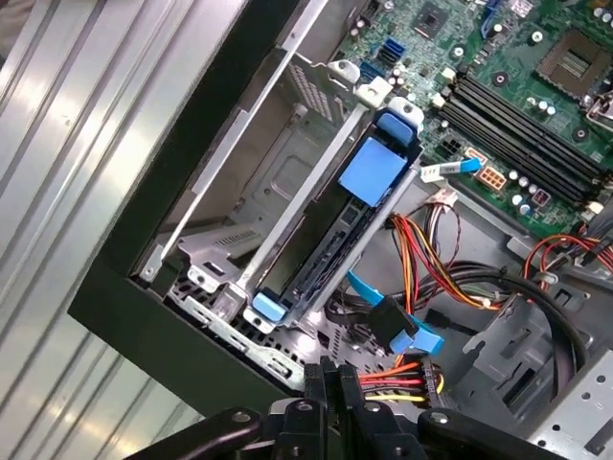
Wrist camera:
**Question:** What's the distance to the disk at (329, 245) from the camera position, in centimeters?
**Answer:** 18.8 centimeters

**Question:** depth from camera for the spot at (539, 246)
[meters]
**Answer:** 0.292 meters

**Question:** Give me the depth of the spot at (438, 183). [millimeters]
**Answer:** 317 millimeters

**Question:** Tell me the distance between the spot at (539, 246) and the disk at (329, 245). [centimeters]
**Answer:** 20.0 centimeters

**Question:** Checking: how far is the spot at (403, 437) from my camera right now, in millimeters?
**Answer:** 91 millimeters

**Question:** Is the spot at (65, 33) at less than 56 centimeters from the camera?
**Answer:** yep

